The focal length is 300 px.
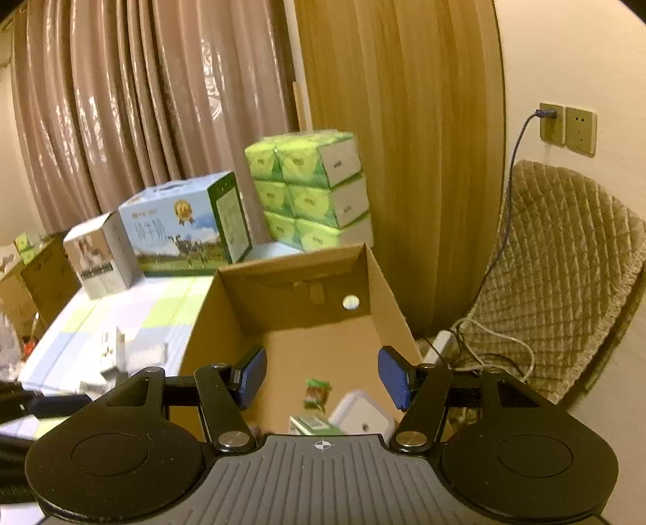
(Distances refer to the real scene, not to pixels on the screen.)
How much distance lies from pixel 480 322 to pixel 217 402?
81.8cm

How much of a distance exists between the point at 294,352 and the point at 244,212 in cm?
42.5

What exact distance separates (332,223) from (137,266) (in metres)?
0.550

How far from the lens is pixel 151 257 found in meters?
0.648

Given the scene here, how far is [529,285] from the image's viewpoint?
56.5cm

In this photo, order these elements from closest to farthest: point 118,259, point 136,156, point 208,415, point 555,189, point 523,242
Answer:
point 208,415 < point 555,189 < point 523,242 < point 118,259 < point 136,156

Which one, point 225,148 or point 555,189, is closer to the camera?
point 555,189

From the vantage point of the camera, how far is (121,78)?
3.426 ft

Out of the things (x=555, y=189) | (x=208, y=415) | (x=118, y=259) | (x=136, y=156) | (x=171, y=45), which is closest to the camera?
(x=208, y=415)

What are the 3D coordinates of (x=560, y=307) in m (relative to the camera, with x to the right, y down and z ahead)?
(0.472, 0.056, 0.463)

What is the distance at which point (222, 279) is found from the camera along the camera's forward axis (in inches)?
16.06

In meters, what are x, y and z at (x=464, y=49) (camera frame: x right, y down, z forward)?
(0.338, -0.548, 0.502)

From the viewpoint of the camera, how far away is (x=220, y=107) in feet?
3.920

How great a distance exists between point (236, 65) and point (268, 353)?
138.4 cm

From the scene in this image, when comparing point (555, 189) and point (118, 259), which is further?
point (118, 259)

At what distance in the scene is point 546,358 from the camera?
0.494 m

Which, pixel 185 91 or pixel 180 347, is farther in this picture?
pixel 185 91

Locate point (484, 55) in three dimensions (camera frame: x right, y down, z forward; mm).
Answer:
(395, -549, 506)

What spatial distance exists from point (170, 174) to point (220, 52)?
672 mm

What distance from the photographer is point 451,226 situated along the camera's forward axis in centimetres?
76.2

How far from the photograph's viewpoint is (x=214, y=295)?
376 mm

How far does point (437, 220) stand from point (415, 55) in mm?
425

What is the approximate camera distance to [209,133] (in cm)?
128.5
